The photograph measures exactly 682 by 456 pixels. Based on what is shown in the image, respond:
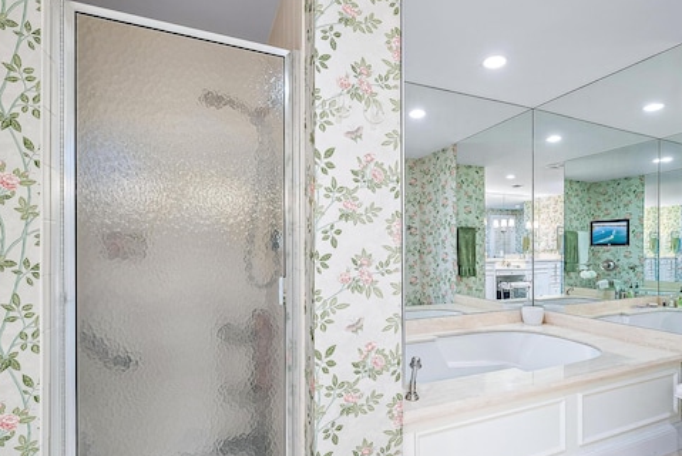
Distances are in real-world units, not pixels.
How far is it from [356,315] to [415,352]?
1349 mm

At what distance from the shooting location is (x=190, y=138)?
58.1 inches

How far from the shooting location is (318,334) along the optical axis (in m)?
1.34

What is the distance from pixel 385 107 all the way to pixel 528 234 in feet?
7.45

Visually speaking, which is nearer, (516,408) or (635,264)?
(516,408)

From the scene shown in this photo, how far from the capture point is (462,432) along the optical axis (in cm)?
158

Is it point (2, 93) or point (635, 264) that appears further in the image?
point (635, 264)

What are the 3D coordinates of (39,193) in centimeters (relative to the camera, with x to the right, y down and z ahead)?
(-83, -9, 119)

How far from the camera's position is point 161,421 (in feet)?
4.50

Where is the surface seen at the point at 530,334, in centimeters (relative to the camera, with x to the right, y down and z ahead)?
(146, 81, 276)

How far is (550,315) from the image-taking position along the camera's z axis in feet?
9.80

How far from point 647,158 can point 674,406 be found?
1.68m

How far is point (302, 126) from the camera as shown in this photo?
158cm

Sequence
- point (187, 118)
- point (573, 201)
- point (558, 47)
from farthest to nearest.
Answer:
point (573, 201)
point (558, 47)
point (187, 118)

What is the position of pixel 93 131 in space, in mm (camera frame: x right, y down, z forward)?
(-786, -303, 1377)

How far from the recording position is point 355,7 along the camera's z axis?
1463mm

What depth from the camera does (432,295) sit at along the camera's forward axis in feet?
9.37

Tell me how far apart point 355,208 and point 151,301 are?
0.77m

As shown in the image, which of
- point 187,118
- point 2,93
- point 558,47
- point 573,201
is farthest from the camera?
point 573,201

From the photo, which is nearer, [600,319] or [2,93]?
[2,93]

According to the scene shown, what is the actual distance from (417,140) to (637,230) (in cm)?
173

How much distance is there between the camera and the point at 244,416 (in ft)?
4.81

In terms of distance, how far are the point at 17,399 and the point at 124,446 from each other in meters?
0.37
